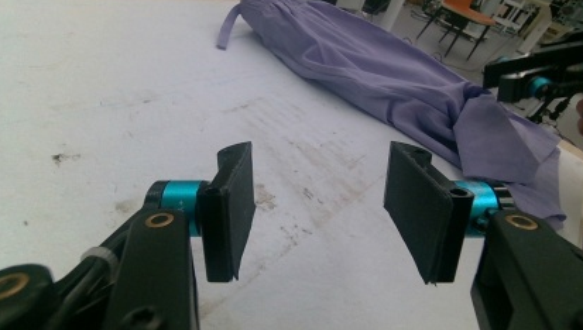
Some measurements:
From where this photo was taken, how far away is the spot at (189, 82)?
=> 26.4 cm
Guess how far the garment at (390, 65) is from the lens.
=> 37.0 cm
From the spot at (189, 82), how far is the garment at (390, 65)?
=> 23.9 cm
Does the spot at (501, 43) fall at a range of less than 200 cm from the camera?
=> No
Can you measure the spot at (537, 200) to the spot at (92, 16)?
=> 45.7 cm
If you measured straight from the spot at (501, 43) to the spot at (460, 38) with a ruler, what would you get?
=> 64.2 cm
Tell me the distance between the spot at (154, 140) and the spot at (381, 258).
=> 16.1 cm
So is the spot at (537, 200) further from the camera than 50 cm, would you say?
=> No
